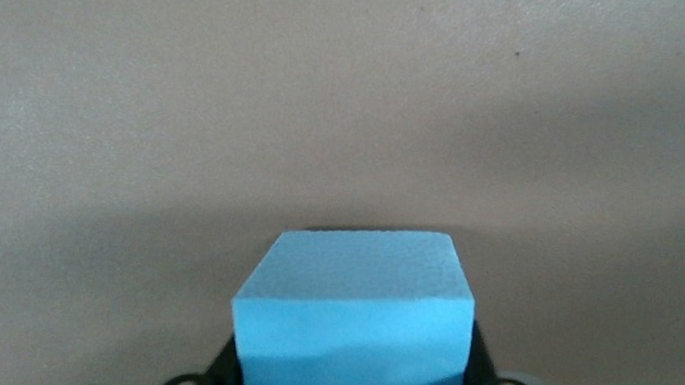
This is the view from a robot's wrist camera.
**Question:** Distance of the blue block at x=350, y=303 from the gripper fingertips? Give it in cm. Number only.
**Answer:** 5.5

